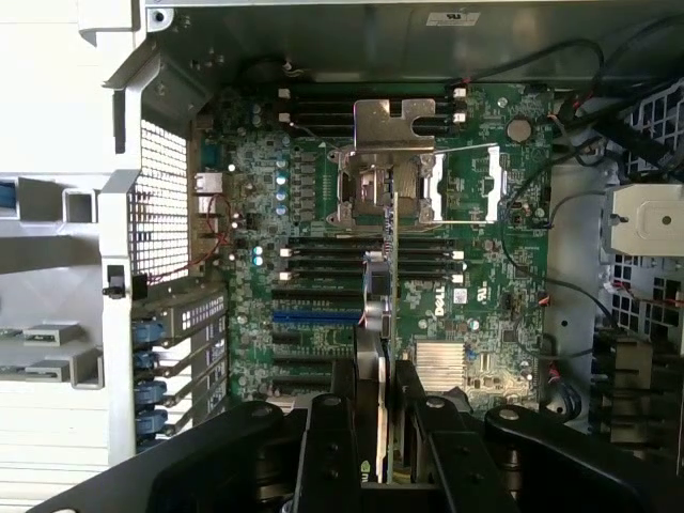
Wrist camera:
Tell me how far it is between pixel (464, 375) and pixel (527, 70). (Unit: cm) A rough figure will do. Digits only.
26

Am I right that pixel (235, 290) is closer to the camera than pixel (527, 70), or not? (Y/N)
N

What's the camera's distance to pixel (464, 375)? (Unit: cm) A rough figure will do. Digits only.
37

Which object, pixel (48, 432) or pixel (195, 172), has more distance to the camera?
pixel (48, 432)

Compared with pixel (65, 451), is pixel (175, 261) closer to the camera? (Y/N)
Y

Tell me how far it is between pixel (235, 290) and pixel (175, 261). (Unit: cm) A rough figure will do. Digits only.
8

